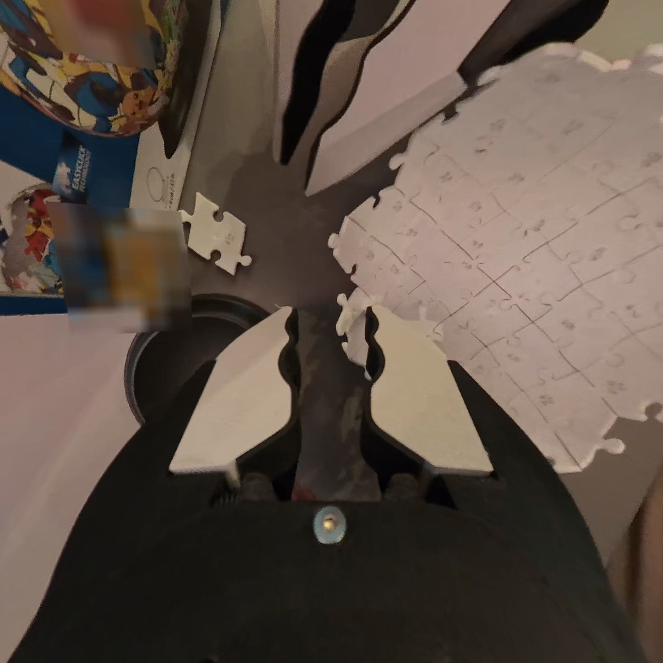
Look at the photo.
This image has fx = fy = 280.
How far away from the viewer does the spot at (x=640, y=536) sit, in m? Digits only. 0.213
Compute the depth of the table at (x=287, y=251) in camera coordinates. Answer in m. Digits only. 0.150
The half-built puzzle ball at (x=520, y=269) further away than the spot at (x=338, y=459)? no
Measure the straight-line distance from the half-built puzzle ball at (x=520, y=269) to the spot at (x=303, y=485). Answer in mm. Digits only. 157
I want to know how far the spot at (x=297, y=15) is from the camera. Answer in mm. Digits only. 82
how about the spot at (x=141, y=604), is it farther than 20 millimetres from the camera yes
